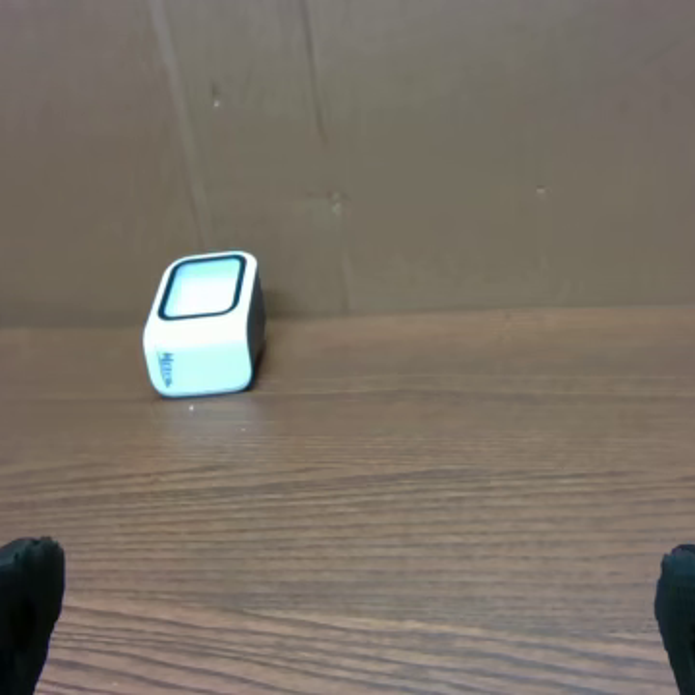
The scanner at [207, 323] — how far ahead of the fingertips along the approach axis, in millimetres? 405 millimetres
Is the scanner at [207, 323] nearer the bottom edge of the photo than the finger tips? no
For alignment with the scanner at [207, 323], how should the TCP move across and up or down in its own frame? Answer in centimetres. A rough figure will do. 13 centimetres to the left, 13 centimetres down
